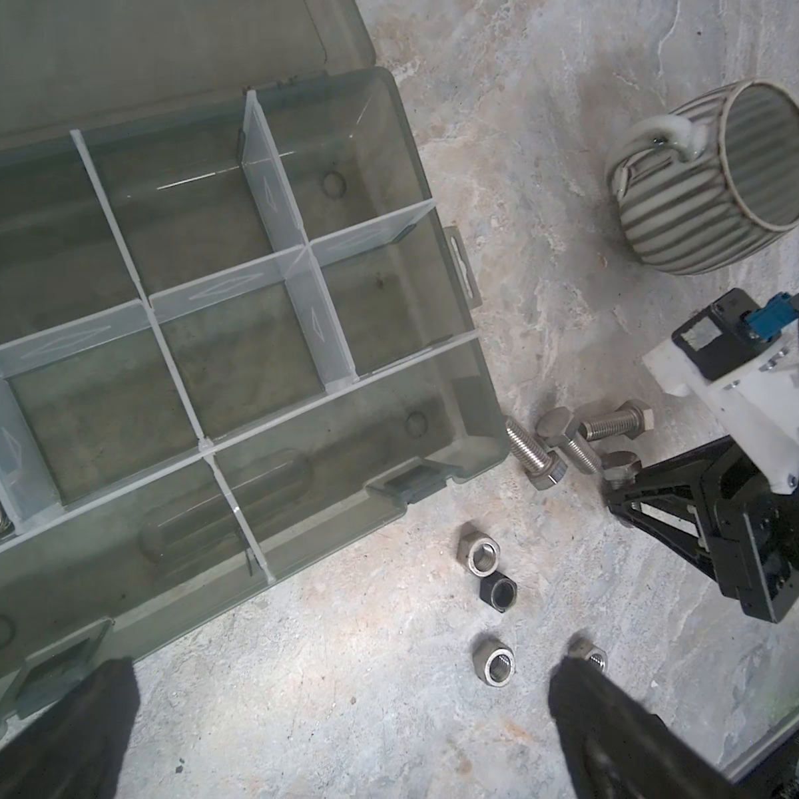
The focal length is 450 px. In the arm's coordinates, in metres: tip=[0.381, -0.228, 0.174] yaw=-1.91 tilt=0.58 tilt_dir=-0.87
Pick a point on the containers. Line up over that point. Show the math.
Containers: pixel (101, 415)
Where the gripper would land: (265, 555)
Offset right in the picture ≈ -0.073 m
Offset up in the picture ≈ 0.059 m
Picture right, in the arm's axes = (cos(yaw), sin(yaw)) = (cos(-1.91), sin(-1.91)) = (-0.333, -0.943)
Picture up, in the arm's axes = (-sin(yaw), cos(yaw)) = (0.943, -0.333)
Move = offset right × picture right + offset up × picture up = -0.073 × (-0.333, -0.943) + 0.059 × (0.943, -0.333) = (0.080, 0.049) m
New position = tip + move = (0.381, -0.228) + (0.080, 0.049) = (0.461, -0.179) m
Distance to move = √(0.080² + 0.049²) = 0.094 m
Lined up before the move (within 0.02 m)? 0.094 ≥ 0.02, so no
